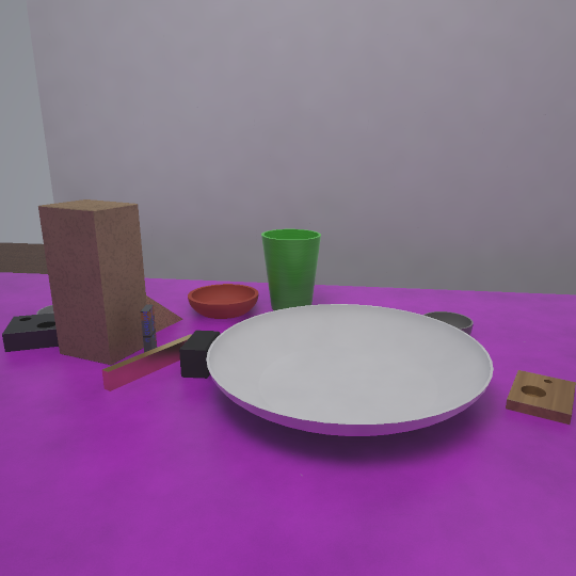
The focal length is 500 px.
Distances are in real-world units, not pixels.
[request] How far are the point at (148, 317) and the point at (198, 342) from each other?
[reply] 59 millimeters
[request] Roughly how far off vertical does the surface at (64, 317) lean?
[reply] 0 deg
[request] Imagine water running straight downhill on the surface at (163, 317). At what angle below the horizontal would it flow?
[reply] 90 deg
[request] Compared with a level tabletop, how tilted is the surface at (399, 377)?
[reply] 0 deg
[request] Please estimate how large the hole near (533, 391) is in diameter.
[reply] 21 millimeters
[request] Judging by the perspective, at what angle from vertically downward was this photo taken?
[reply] 73 deg
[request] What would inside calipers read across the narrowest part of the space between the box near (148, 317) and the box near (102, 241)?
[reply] 15 millimeters
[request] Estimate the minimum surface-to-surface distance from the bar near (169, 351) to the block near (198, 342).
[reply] 8 millimeters
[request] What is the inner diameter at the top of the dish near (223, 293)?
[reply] 78 millimeters
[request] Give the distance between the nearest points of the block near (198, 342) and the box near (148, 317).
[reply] 39 millimeters
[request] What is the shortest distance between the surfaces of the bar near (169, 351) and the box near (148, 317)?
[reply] 11 millimeters
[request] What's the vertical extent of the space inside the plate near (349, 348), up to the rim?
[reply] 32 millimeters
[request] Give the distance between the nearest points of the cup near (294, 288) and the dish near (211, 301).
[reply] 14 millimeters
